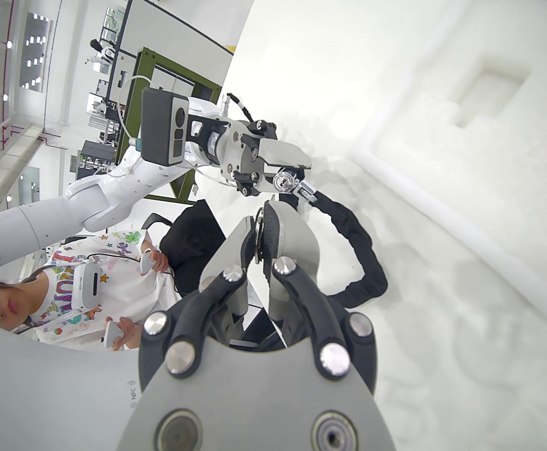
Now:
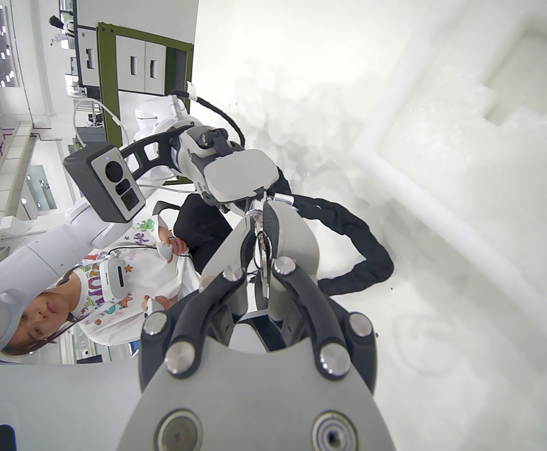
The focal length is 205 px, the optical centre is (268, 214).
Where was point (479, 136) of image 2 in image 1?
[452, 138]
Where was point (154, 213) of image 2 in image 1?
[144, 227]
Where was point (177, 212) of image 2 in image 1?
[167, 227]
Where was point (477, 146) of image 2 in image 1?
[450, 145]
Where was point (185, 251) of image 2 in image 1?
[166, 269]
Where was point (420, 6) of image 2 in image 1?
[409, 58]
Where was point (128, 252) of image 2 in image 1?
[107, 260]
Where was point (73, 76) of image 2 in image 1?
[96, 96]
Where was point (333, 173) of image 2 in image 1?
[333, 182]
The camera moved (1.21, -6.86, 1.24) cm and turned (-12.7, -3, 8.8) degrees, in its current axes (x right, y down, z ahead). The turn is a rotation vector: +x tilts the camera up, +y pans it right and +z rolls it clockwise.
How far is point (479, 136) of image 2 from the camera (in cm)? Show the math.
Same point in image 1: (452, 138)
Lens distortion: too large to triangulate
Estimated depth ≈ 11.6 cm
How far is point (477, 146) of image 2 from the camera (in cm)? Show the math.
Same point in image 1: (450, 145)
Lens distortion: too large to triangulate
Estimated depth ≈ 11.8 cm
